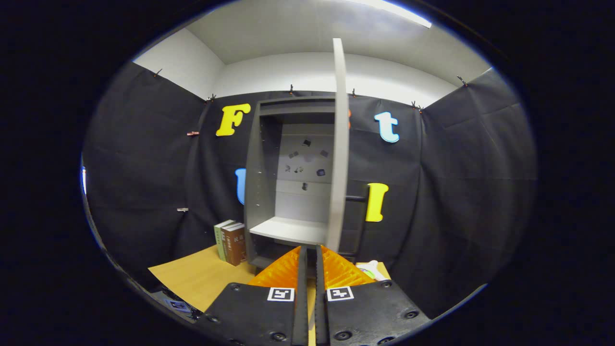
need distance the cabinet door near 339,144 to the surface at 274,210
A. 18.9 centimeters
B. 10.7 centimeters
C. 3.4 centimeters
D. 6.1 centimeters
A. 18.9 centimeters
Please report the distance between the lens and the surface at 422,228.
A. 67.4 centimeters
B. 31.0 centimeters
B. 31.0 centimeters
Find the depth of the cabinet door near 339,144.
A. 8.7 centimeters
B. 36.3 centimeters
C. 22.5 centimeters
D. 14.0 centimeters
D. 14.0 centimeters
